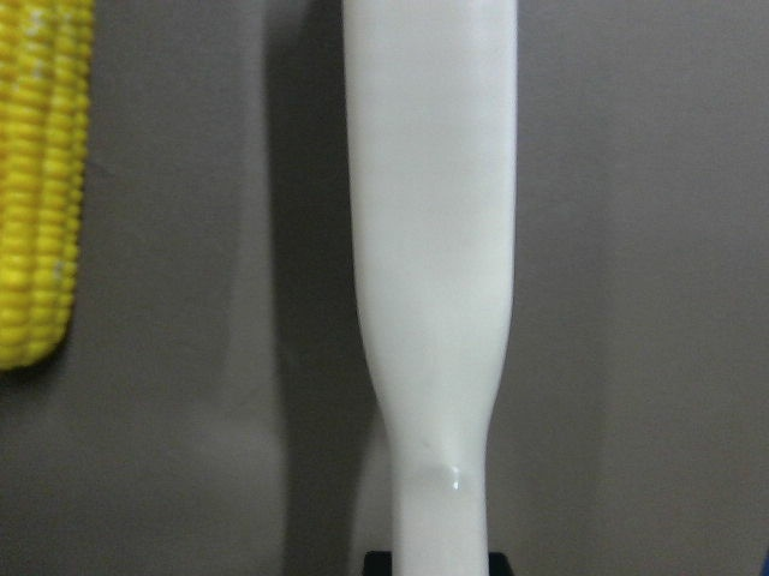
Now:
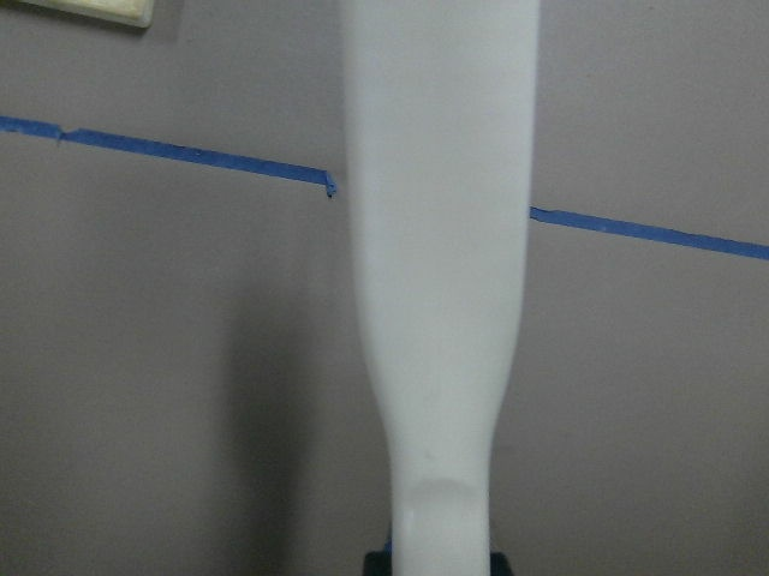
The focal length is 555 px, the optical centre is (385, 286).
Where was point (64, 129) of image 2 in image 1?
out of view
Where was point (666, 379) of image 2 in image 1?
out of view
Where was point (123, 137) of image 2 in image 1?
out of view
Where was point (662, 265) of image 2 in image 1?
out of view
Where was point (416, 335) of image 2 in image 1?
moved
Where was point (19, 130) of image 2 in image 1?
out of view
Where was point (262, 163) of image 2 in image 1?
out of view
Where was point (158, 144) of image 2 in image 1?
out of view
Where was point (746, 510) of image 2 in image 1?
out of view
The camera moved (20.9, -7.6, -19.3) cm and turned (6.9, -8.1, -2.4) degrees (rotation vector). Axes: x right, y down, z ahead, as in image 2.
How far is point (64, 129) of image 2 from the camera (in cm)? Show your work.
Match in image 1: out of view, so can't triangulate
Depth ≈ 37.3 cm
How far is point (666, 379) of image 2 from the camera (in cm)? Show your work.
Match in image 1: out of view, so can't triangulate
Depth ≈ 40.8 cm
